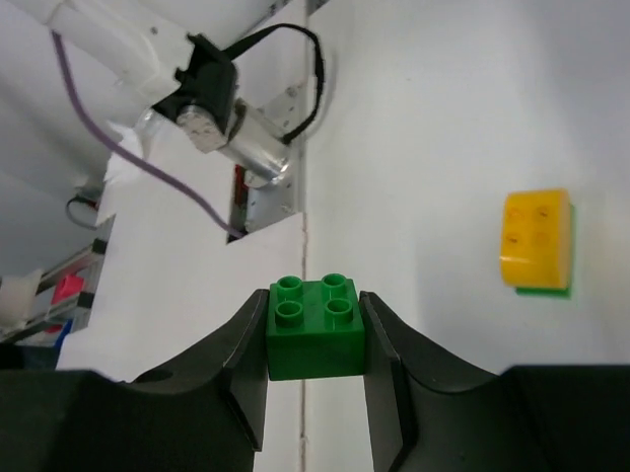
Of the pair the spot at 1,181 and the spot at 223,334, the one farther out is the spot at 1,181.
The picture puts the spot at 558,126 at a depth of 29.2 cm.
The distance between the lens and the spot at 254,277 is 45.5 cm.
